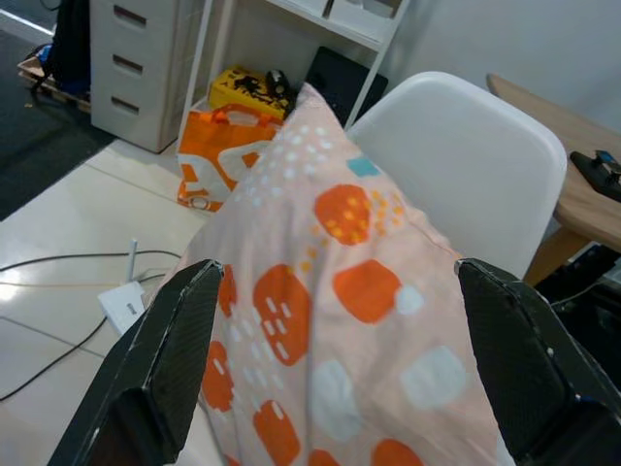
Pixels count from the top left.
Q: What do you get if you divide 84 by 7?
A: 84 divided by 7 is 12.
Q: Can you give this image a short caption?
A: Gripper at a patterned pink fabric item
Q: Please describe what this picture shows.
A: A pale pink cushion or piece of fabric with orange and white shapes sits between two black gripper fingers, with a white chair, a shelf, an orange and white bag and grey drawers behind it.
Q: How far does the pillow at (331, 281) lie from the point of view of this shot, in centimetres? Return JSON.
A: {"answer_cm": 36}
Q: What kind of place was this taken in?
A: It looks like an indoor room, perhaps an office or workshop, with a shiny pale floor.
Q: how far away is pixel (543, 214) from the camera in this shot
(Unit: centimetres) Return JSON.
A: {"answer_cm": 54}
